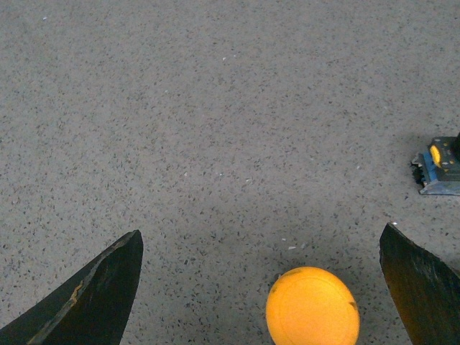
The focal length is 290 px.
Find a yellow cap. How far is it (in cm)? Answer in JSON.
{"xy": [313, 307], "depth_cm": 11.6}
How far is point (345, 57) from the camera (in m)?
0.290
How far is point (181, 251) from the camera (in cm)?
20.4
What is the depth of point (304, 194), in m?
0.220
